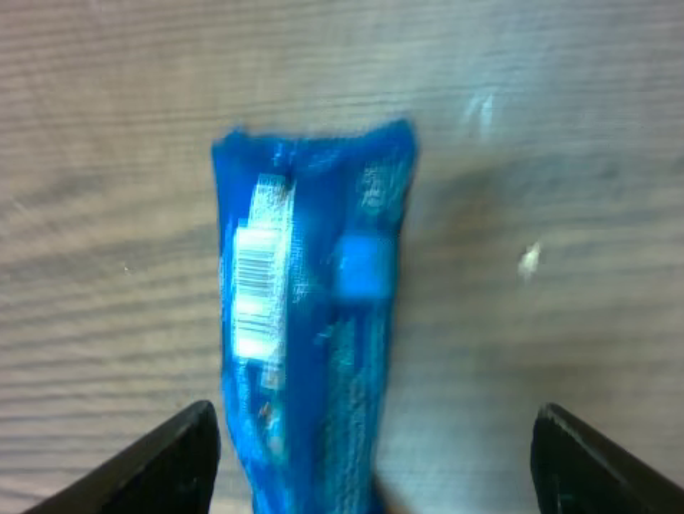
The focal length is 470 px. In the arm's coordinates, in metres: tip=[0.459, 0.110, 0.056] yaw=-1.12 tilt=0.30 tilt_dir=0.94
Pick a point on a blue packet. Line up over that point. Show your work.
Blue packet: pixel (311, 193)
Going straight down, the gripper lands at: (400, 332)
Error right in the picture ~ -0.021 m
Error up in the picture ~ 0.047 m
Picture right, in the arm's axes = (cos(yaw), sin(yaw)) = (cos(-1.12), sin(-1.12)) = (0.436, -0.900)
Picture up, in the arm's axes = (-sin(yaw), cos(yaw)) = (0.900, 0.436)
Move = error right * picture right + error up * picture up = -0.021 * (0.436, -0.900) + 0.047 * (0.900, 0.436) = (0.033, 0.039) m
Target = tip + move = (0.459, 0.110) + (0.033, 0.039) = (0.492, 0.149) m
Distance to move = sqrt(0.033**2 + 0.039**2) = 0.051 m
Lined up before the move (within 0.02 m)? 0.051 >= 0.02, so no
